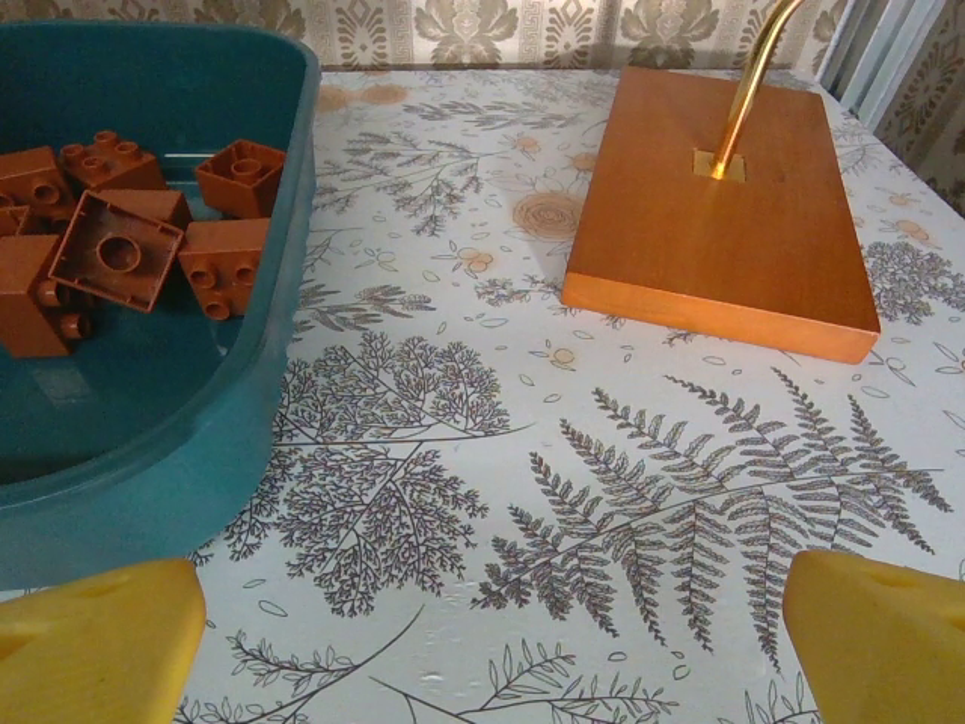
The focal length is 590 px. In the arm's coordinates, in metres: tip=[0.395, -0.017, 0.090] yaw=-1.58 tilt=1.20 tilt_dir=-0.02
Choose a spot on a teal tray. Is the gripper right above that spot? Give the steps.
Teal tray: pixel (226, 438)
Where the gripper would land: (485, 707)
Error right in the image ≈ -0.063 m
Error up in the image ≈ 0.047 m
Image right, in the arm's axes = (cos(yaw), sin(yaw)) = (cos(-1.58), sin(-1.58)) = (-0.009, -1.000)
Image up, in the arm's axes = (-sin(yaw), cos(yaw)) = (1.000, -0.009)
Move = error right × image right + error up × image up = -0.063 × (-0.009, -1.000) + 0.047 × (1.000, -0.009) = (0.048, 0.063) m
Goal = tip + move = (0.395, -0.017) + (0.048, 0.063) = (0.443, 0.046) m
Length of the move = √(0.048² + 0.063²) = 0.079 m
Lined up (within 0.02 m)? 0.079 ≥ 0.02, so no
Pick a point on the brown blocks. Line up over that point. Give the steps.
Brown blocks: pixel (113, 242)
Where the gripper would land: (485, 707)
Error right in the image ≈ -0.128 m
Error up in the image ≈ 0.132 m
Image right, in the arm's axes = (cos(yaw), sin(yaw)) = (cos(-1.58), sin(-1.58)) = (-0.009, -1.000)
Image up, in the arm's axes = (-sin(yaw), cos(yaw)) = (1.000, -0.009)
Move = error right × image right + error up × image up = -0.128 × (-0.009, -1.000) + 0.132 × (1.000, -0.009) = (0.133, 0.127) m
Goal = tip + move = (0.395, -0.017) + (0.133, 0.127) = (0.528, 0.110) m
Length of the move = √(0.133² + 0.127²) = 0.184 m
Lined up to begin with (within 0.02 m)? 0.184 ≥ 0.02, so no
